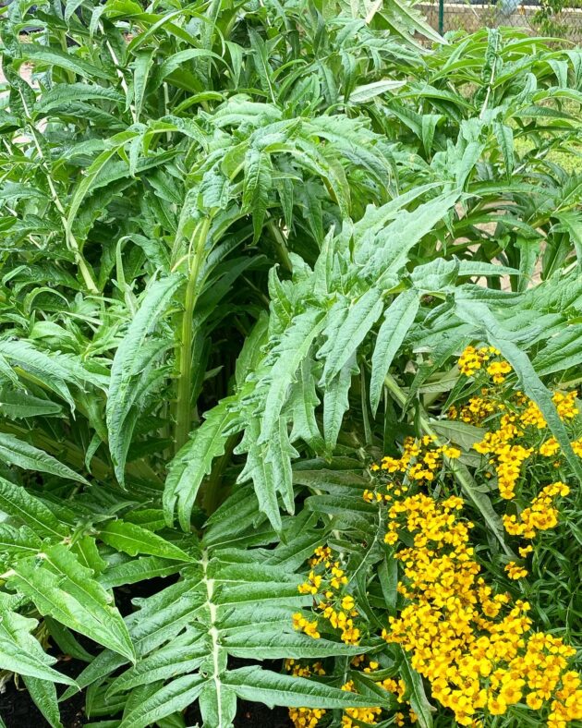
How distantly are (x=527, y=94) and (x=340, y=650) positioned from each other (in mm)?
1051

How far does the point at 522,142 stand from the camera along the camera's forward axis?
5.27 m

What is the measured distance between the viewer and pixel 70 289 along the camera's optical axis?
5.80 ft

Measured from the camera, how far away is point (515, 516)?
122cm

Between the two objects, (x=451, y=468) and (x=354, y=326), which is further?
(x=451, y=468)

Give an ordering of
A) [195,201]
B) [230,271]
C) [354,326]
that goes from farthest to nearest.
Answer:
[230,271], [195,201], [354,326]

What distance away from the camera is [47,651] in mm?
1536

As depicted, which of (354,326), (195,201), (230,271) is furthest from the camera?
(230,271)

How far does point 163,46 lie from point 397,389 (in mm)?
884

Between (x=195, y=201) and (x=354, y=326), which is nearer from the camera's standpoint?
(x=354, y=326)

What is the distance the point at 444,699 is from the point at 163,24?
4.06ft

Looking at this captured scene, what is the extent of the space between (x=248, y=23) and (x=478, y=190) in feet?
2.30

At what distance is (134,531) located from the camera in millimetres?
1267

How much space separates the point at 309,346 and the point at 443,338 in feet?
0.66

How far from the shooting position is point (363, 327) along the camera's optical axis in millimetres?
986

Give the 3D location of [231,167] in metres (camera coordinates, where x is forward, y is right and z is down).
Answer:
(1.16, -0.09, -0.29)

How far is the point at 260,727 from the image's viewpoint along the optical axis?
53.8 inches

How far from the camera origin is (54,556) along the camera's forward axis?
1.13 meters

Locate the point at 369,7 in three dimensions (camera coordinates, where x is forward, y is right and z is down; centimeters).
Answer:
(190, 19, -87)

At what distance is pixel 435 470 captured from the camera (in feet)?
4.71

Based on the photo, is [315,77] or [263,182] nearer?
[263,182]

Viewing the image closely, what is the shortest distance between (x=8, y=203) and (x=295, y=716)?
3.83 feet

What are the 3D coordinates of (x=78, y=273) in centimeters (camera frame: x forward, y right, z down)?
(164, -45, -19)
